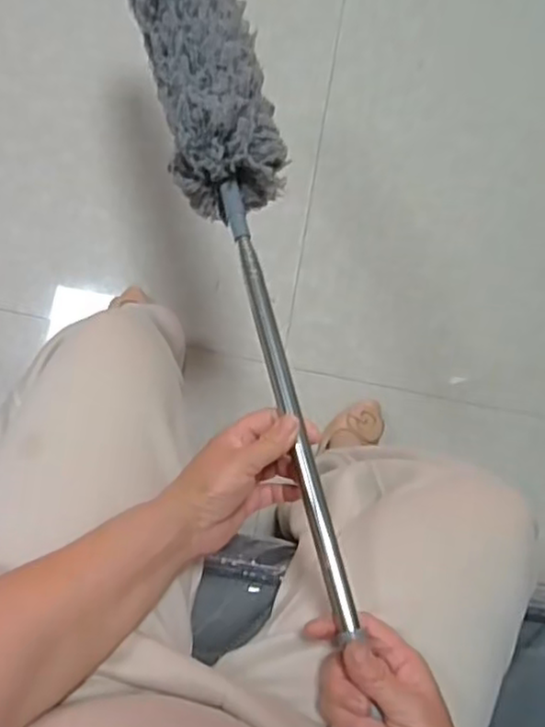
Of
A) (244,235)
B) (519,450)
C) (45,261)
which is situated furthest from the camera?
(519,450)

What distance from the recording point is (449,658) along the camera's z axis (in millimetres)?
479

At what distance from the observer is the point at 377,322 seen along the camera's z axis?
1.03 m

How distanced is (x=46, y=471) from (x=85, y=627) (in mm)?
114

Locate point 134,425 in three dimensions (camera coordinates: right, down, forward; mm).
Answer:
(-100, 46, 483)

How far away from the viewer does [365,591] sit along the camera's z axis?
0.49 metres

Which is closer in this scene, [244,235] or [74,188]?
[244,235]

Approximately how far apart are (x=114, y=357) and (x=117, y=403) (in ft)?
0.11

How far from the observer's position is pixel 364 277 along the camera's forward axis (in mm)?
1052

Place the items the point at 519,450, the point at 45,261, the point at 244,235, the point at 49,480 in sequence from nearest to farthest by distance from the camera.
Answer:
the point at 49,480, the point at 244,235, the point at 45,261, the point at 519,450

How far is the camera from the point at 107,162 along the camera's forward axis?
963mm

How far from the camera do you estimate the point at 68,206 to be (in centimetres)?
95.5

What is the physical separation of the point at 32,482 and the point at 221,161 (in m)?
0.28

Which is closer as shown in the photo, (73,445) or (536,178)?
(73,445)

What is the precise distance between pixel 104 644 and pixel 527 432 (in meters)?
0.80

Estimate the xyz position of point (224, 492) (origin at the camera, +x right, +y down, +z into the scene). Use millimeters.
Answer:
(-33, 87, 452)

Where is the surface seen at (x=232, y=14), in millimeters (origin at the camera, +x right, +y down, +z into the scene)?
(-35, -277, 588)

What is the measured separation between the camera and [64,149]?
96.3 cm

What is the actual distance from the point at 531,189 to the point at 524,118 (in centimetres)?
11.2

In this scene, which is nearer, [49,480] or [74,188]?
[49,480]

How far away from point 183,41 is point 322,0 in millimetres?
616

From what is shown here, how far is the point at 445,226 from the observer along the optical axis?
1.08 m

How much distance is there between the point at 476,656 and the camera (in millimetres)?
490
